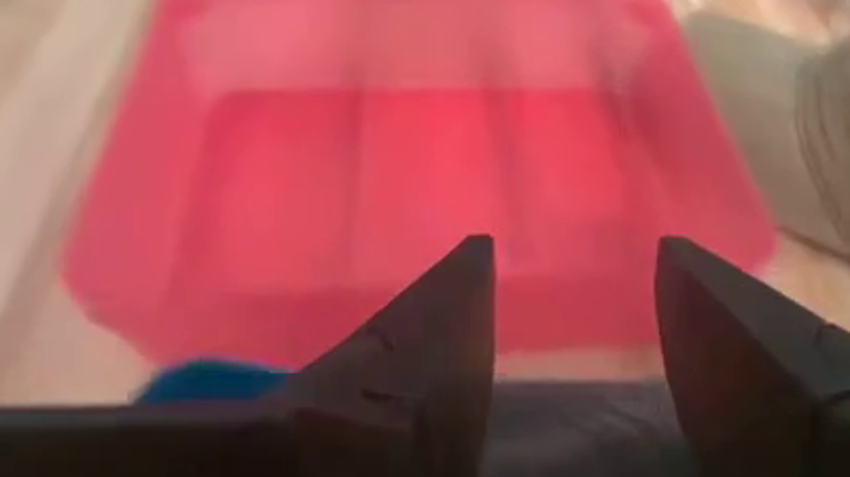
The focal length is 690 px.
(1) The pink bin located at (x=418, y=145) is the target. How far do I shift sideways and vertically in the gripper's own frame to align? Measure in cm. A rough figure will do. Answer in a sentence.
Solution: Move the gripper 6 cm to the left and 7 cm down.
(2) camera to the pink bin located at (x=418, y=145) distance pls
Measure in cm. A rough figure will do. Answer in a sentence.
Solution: Along the camera's viewing axis, the pink bin located at (x=418, y=145) is 37 cm out.
